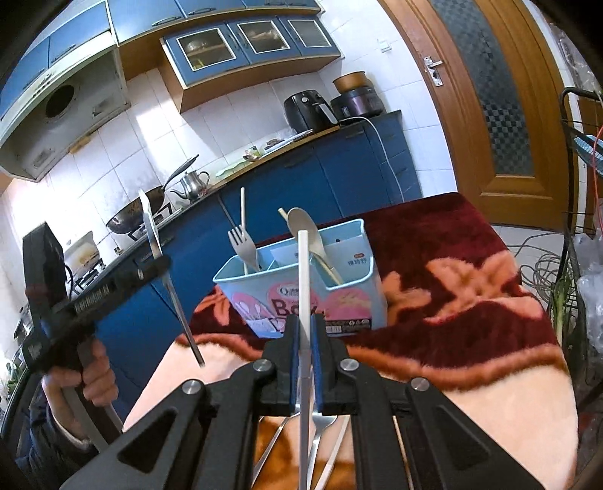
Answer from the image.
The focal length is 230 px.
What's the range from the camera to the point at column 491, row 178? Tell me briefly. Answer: The point at column 491, row 178 sits about 91 cm away.
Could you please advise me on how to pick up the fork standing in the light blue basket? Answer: Grip it gently by its exposed upper part and lift it straight up so that it clears the basket's rim.
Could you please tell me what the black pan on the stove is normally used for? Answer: It is normally used for frying or cooking food over heat.
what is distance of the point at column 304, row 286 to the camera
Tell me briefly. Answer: Estimated at 13 cm.
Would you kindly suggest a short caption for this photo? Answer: Robot grippers sorting cutlery in a kitchen
